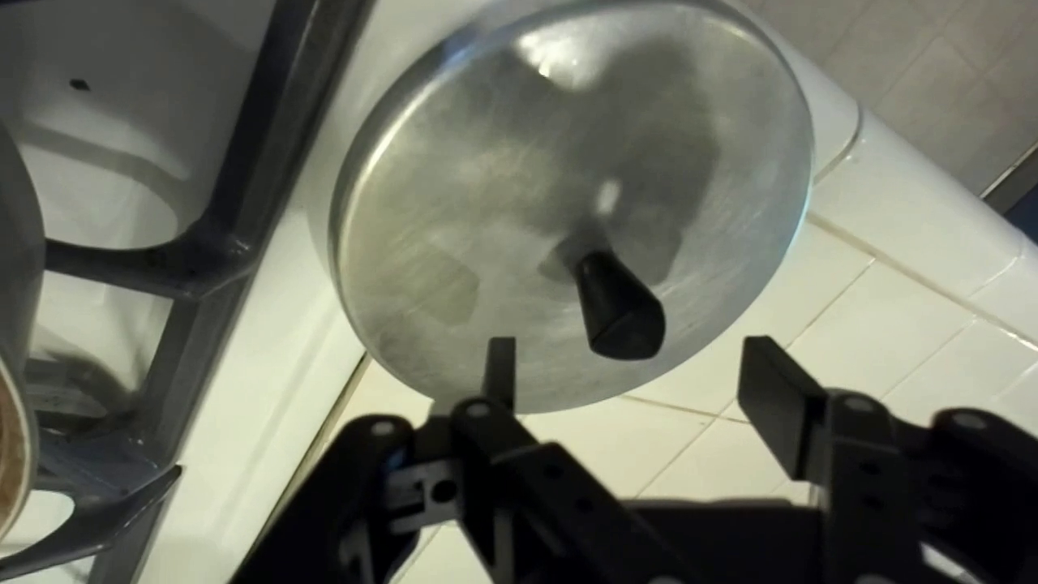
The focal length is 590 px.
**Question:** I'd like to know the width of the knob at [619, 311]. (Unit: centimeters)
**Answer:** Probably around 2.2cm.

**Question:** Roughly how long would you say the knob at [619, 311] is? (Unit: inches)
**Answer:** Estimated 1.4in.

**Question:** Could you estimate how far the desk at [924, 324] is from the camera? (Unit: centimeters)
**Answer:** Approximately 32.1cm.

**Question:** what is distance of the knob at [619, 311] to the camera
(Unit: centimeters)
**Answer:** It's roughly 16.5cm from the lens.

